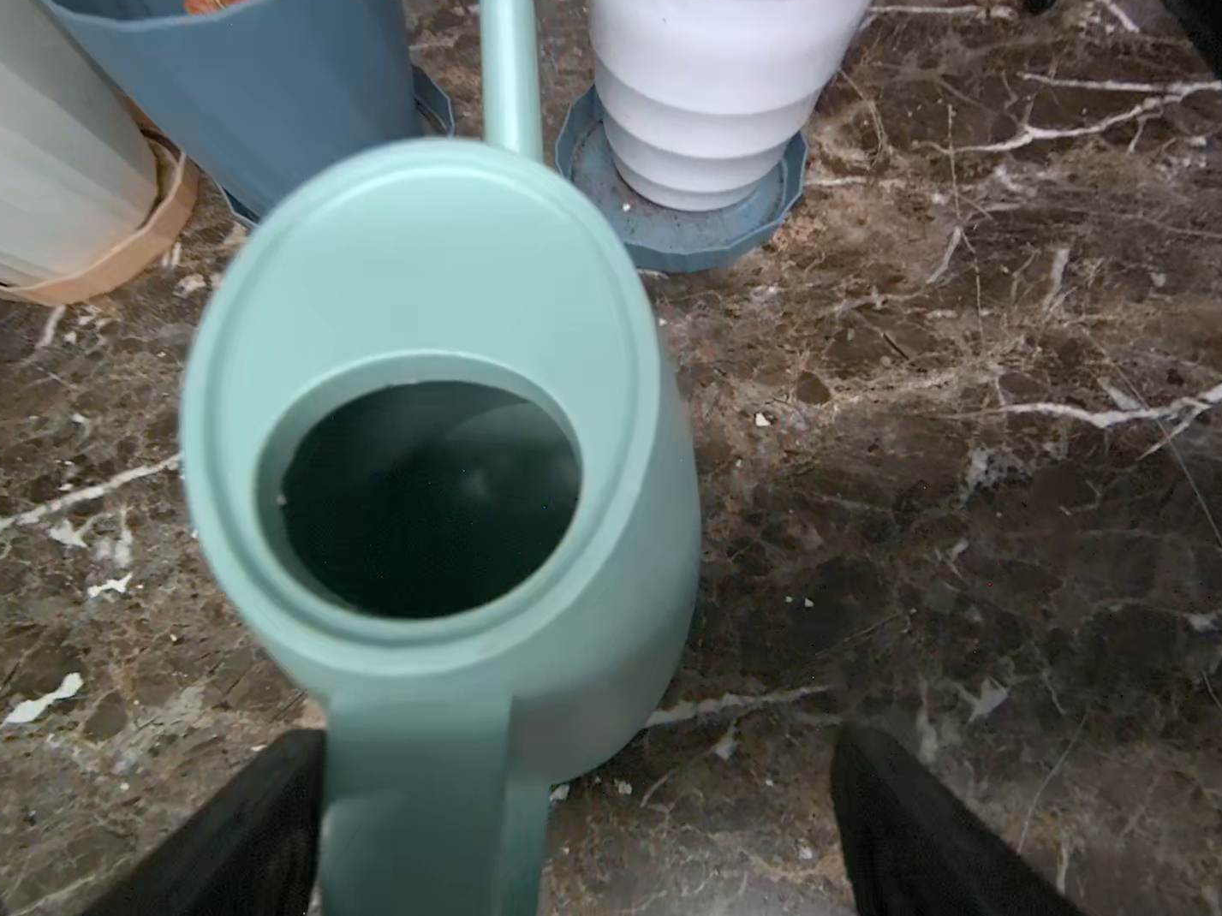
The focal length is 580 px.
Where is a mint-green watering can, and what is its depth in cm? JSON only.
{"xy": [454, 255], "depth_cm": 10.1}
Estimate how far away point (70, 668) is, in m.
0.240
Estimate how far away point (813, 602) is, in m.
0.242
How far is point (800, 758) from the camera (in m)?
0.221
